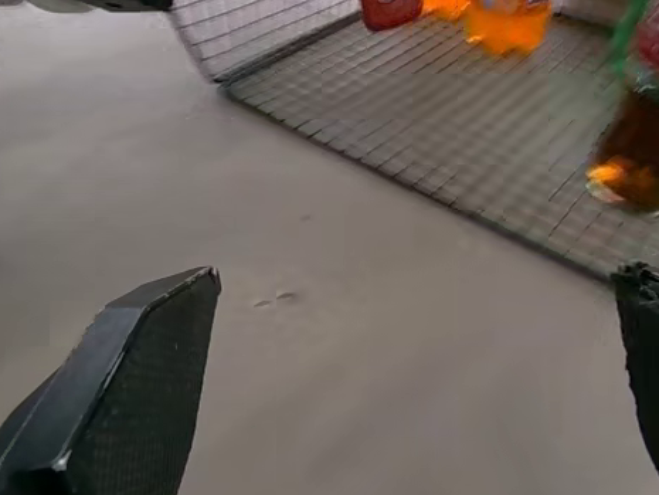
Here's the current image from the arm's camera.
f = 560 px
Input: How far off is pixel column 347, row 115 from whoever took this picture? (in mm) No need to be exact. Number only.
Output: 353
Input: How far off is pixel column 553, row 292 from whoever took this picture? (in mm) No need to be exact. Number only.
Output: 251
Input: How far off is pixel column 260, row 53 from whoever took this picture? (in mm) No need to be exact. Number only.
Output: 401
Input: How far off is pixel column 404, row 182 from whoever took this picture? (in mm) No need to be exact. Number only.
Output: 308
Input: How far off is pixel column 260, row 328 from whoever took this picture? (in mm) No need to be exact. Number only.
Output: 240
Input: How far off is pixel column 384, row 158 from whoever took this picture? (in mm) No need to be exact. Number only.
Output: 322
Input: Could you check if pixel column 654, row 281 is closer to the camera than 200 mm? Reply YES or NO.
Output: YES
